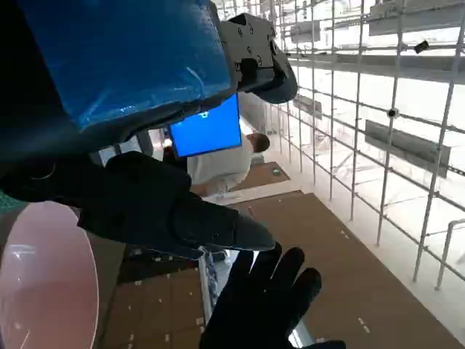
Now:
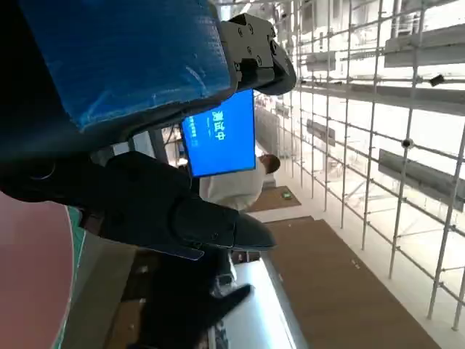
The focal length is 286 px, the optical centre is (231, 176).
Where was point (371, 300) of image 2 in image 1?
[360, 268]
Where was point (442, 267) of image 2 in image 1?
[427, 232]
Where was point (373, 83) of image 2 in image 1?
[358, 52]
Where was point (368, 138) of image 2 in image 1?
[354, 109]
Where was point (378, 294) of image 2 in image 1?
[366, 261]
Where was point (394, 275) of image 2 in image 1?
[381, 242]
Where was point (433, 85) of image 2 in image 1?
[418, 52]
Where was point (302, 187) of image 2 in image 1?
[291, 162]
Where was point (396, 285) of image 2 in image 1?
[384, 252]
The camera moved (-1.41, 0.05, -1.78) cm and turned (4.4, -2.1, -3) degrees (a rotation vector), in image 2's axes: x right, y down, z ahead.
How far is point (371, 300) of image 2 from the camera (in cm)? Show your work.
Same point in image 1: (360, 268)
Lens distortion: small
With the camera's turn undone = (360, 268) rotated by (-4.4, 2.1, 3) degrees = (371, 302)
Shift in y = 302 - 300 = 2 px, too small to triangulate
Depth by eye: about 254.8 cm
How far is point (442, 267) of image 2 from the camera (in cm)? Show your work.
Same point in image 1: (427, 232)
Lens distortion: small
With the camera's turn undone = (427, 232) rotated by (-4.4, 2.1, 3) degrees = (443, 268)
Shift in x = 443 - 442 = 1 px, too small to triangulate
Depth by eye: about 255.1 cm
